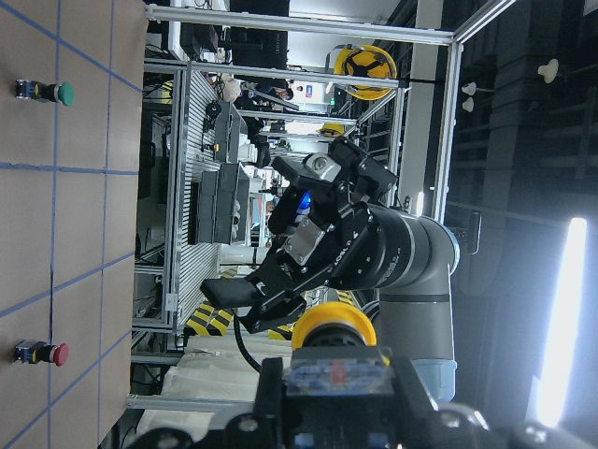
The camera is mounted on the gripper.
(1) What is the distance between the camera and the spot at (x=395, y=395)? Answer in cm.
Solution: ~13.4cm
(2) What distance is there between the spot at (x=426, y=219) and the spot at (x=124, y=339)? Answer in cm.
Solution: ~112.4cm
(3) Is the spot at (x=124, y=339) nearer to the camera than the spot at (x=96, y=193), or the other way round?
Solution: The spot at (x=96, y=193)
